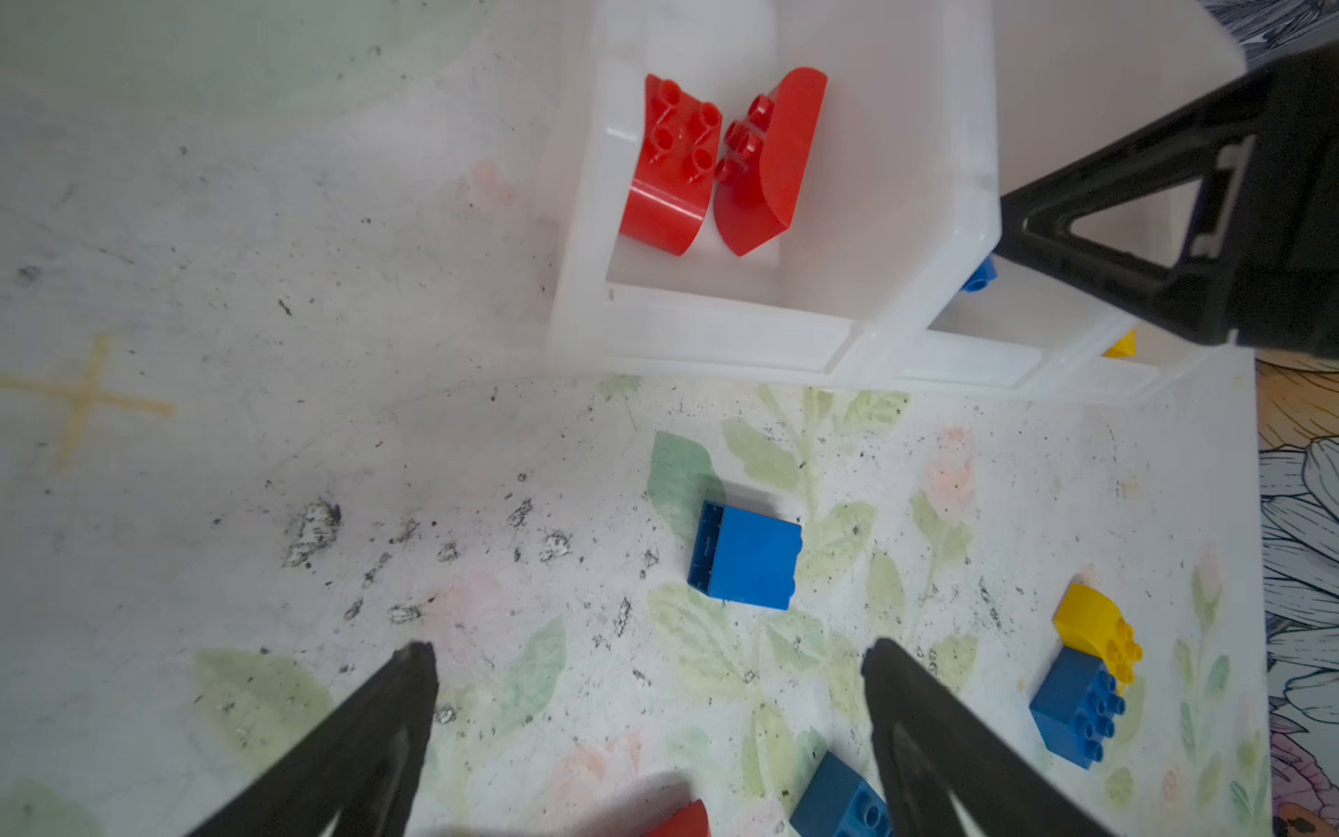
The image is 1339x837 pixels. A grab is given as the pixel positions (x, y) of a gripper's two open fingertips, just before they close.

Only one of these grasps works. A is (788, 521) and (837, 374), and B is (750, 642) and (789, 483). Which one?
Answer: B

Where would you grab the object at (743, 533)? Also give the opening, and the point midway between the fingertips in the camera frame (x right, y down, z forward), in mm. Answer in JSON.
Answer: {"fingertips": [[727, 627], [755, 483]], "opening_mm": 53, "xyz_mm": [34, 54, 185]}

